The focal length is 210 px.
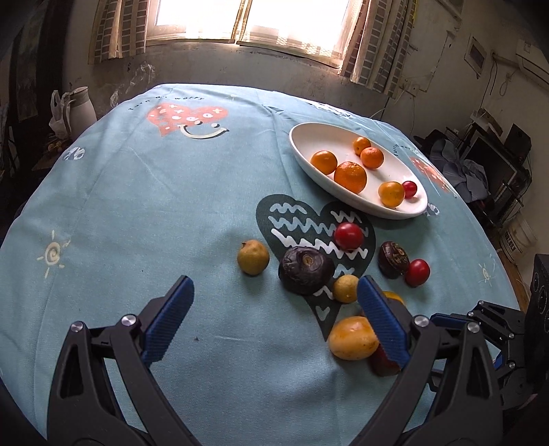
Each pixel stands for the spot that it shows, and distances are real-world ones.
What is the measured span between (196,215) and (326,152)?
0.618ft

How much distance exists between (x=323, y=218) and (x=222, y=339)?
16.6cm

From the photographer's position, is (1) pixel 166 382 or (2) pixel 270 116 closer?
(1) pixel 166 382

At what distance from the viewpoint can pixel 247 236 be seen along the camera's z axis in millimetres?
196

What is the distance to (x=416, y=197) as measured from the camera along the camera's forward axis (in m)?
0.30

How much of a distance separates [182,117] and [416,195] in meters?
0.43

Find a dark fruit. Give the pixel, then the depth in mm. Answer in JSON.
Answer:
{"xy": [305, 269], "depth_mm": 165}

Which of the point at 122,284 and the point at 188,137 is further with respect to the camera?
the point at 188,137

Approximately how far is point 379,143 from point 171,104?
1.560ft

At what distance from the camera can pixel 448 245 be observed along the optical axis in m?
0.25

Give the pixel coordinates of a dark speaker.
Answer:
[539, 302]

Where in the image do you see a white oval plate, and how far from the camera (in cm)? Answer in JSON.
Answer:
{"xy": [305, 163], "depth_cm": 25.4}

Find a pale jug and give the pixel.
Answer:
(81, 110)

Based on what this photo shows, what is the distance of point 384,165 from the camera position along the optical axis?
0.38 metres

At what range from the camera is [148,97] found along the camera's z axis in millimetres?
359

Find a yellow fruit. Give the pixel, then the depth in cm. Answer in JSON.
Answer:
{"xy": [352, 338], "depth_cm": 12.3}

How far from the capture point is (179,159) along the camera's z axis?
0.24 metres

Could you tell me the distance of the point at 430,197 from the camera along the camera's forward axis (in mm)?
335

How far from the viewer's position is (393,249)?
0.654ft

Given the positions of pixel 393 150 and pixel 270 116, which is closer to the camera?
pixel 270 116

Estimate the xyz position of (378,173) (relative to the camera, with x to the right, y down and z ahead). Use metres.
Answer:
(0.194, -0.082, 0.354)

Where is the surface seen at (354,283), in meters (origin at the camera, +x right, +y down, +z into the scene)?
(0.068, 0.056, 0.163)
